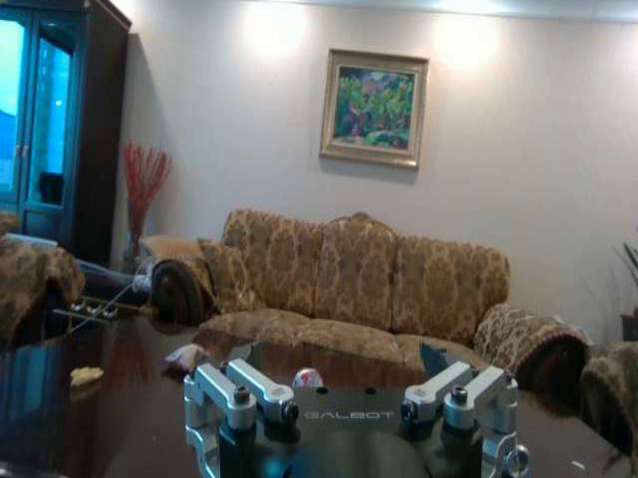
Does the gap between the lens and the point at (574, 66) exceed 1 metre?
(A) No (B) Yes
(B) Yes
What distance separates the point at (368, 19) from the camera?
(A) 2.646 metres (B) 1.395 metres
(A) 2.646 metres
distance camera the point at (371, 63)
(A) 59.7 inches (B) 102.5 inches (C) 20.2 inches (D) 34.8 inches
(B) 102.5 inches
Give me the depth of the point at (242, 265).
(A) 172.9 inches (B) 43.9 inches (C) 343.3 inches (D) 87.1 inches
(D) 87.1 inches
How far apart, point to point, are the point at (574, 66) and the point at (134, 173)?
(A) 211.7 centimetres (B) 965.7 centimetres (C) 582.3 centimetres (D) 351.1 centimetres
(D) 351.1 centimetres
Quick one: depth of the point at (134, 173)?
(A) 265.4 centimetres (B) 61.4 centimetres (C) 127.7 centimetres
(A) 265.4 centimetres
